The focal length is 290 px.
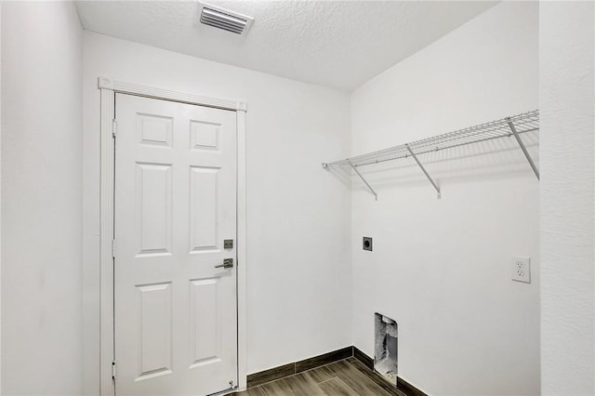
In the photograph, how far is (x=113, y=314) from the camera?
1822 millimetres

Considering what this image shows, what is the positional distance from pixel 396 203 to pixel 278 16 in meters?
1.48

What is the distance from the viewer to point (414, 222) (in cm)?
206

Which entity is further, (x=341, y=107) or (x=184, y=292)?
(x=341, y=107)

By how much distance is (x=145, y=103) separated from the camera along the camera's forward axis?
6.36 ft

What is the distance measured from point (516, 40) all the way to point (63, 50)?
7.25ft

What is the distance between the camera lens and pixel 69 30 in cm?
146

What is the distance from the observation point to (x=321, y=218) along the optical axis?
2555mm

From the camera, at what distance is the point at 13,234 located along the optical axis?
2.63 ft

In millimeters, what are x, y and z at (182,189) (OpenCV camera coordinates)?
(-796, -61, 2029)

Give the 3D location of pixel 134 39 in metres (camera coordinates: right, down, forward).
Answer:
(-1.05, -1.02, 1.88)

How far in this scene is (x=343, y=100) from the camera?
2.69m

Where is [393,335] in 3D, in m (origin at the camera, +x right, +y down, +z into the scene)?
(0.76, 1.08, 2.30)

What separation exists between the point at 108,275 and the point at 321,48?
2016 mm

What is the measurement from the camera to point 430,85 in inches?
77.0

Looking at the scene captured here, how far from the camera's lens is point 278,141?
94.0 inches

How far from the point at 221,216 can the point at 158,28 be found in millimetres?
1254

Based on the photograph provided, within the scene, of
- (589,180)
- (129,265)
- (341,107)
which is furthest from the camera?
(341,107)

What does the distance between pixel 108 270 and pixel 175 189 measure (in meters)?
0.64

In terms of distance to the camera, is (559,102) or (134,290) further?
(134,290)

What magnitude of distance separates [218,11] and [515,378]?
8.20ft

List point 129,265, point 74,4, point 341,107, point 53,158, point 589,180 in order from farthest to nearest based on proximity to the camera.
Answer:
point 341,107 → point 129,265 → point 74,4 → point 53,158 → point 589,180

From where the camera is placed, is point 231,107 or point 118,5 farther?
point 231,107
